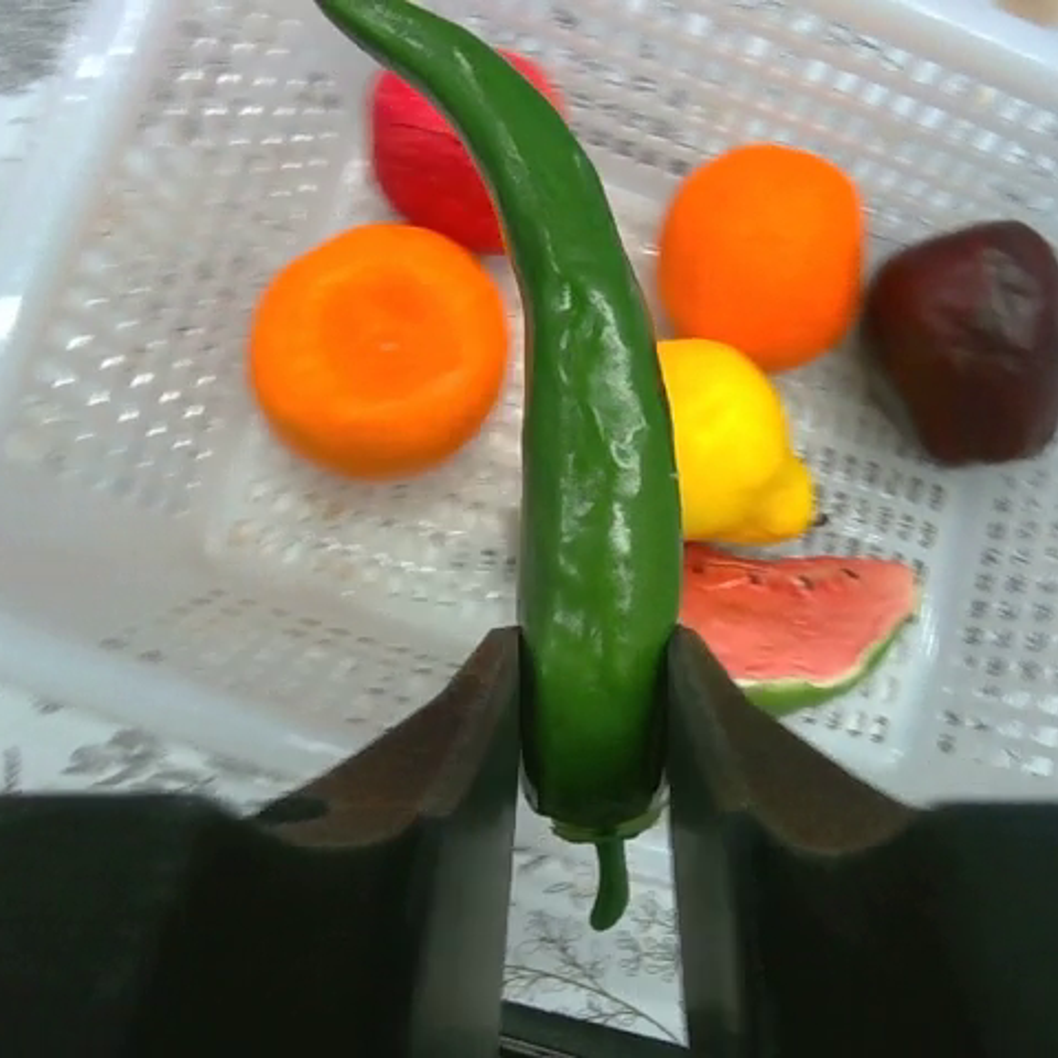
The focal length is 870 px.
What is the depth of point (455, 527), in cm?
31.7
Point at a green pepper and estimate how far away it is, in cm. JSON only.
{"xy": [600, 508], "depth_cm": 13.1}
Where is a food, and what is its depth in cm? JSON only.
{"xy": [968, 320], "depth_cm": 27.9}
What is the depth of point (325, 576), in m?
0.310
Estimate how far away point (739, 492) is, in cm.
26.0
